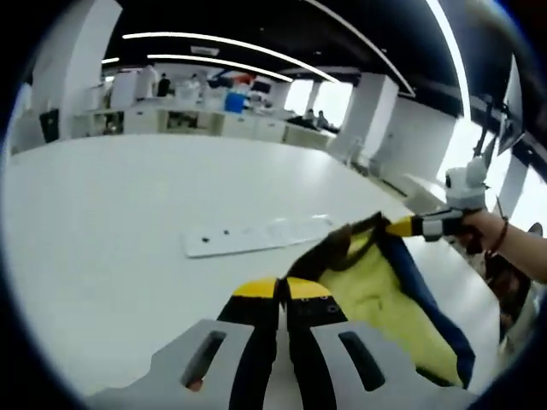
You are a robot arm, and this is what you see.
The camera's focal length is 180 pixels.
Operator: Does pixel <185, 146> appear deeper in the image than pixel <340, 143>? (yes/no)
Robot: No
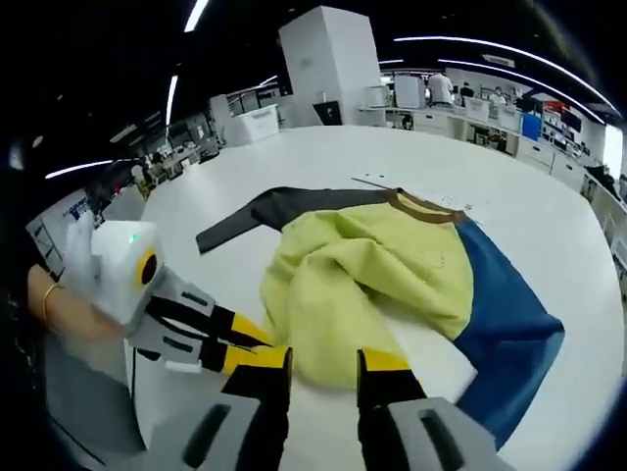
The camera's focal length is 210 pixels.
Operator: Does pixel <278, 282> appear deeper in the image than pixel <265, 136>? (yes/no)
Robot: No
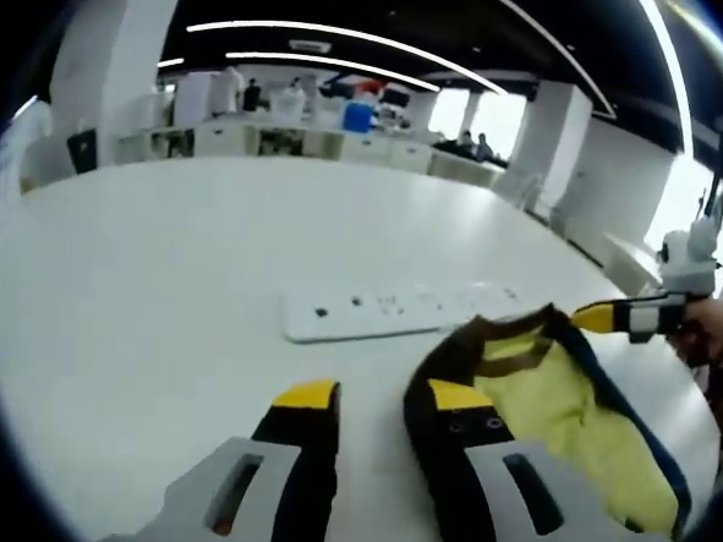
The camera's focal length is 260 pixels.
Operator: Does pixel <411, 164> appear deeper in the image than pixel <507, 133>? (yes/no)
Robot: No
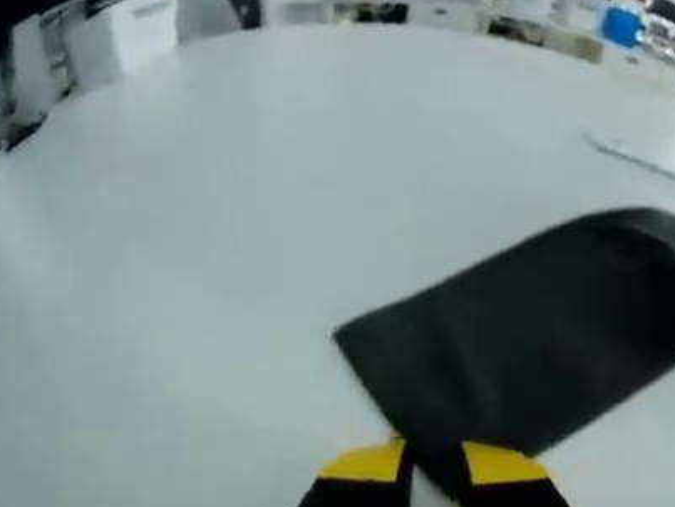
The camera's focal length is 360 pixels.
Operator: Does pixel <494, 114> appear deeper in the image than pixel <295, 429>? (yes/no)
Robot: Yes
